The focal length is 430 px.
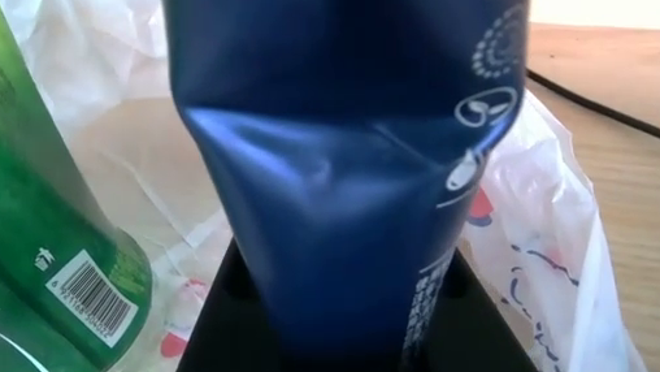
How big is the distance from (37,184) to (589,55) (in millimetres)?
359

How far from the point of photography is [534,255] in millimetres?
168

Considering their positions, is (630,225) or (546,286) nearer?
(546,286)

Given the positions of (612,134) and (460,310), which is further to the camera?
(612,134)

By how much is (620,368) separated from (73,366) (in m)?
0.176

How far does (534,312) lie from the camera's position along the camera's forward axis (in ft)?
0.524

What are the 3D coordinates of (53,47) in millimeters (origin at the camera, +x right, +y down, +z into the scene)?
(-126, -63, 188)

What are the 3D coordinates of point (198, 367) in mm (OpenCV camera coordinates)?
(-22, 30, 69)

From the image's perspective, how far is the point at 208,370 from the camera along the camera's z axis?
69 mm

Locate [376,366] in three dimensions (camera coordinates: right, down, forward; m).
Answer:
(0.008, 0.030, 0.072)

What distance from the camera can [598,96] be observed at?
29.4cm

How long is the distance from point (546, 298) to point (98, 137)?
219 millimetres

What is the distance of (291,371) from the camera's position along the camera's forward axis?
0.072 m

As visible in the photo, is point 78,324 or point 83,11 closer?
point 78,324

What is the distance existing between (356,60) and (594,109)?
292 mm

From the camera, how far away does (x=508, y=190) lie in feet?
0.598

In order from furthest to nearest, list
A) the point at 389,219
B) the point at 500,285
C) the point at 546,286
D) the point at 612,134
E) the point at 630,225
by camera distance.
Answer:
the point at 612,134, the point at 630,225, the point at 500,285, the point at 546,286, the point at 389,219

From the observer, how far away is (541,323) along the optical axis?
6.03 inches

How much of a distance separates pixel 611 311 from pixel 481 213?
61 millimetres

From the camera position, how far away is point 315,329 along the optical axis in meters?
0.065

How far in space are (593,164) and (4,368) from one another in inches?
11.20

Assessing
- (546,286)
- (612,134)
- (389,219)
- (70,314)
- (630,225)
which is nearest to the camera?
(389,219)

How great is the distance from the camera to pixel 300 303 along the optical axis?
0.062m
